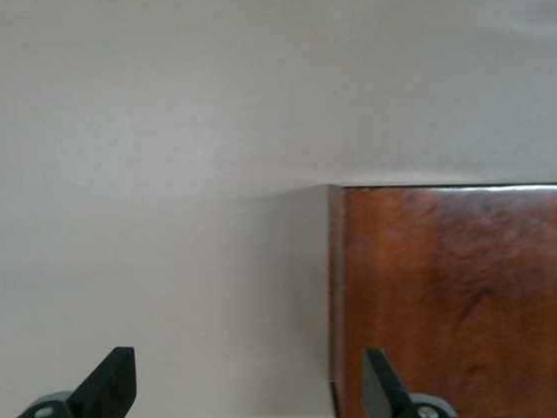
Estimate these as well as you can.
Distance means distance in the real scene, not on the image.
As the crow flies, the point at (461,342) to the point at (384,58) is 42.9 cm.
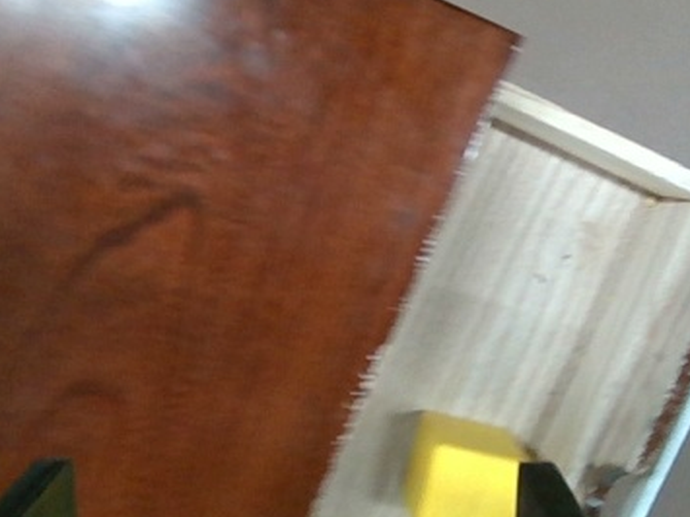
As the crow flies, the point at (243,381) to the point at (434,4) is 17.5 cm.
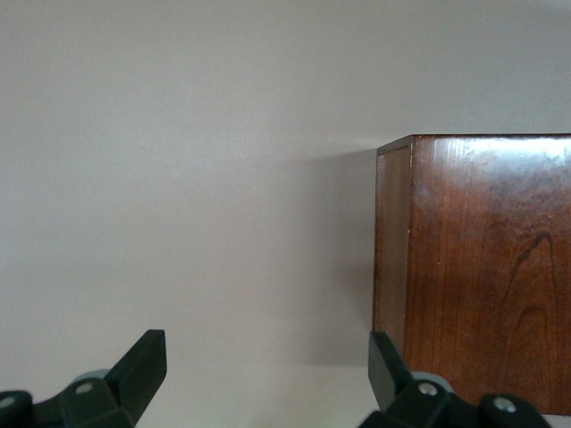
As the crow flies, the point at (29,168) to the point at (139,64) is 29.0 cm.
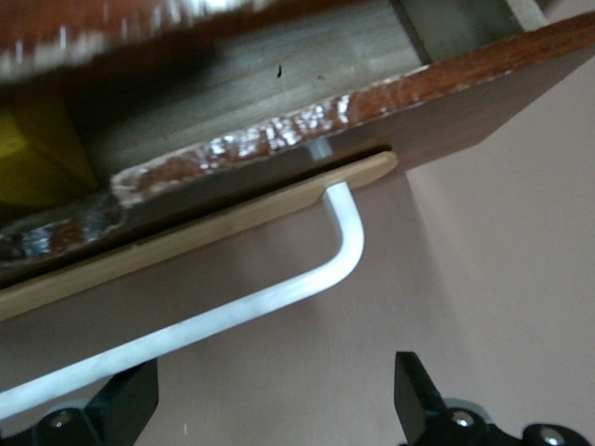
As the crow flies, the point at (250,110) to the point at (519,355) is 24.2 cm.
